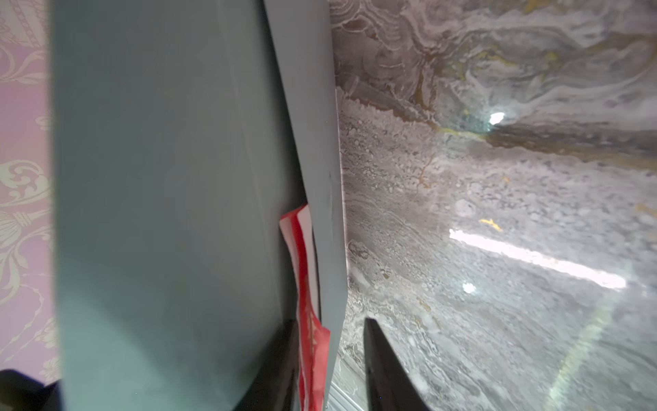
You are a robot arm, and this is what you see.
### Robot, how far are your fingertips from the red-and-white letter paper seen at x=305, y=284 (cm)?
2.1 cm

